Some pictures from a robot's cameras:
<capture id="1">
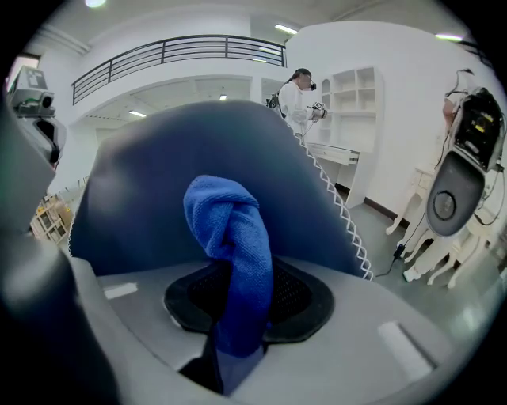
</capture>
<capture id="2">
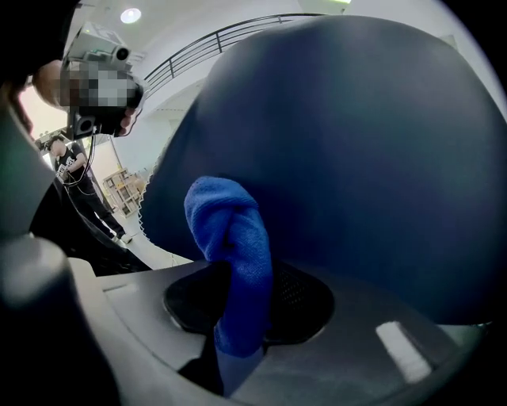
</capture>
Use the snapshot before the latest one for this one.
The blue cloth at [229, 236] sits 89 millimeters from the camera.
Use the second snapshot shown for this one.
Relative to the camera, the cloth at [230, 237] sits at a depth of 90 millimeters.
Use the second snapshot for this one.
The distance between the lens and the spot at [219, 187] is 95 millimeters.
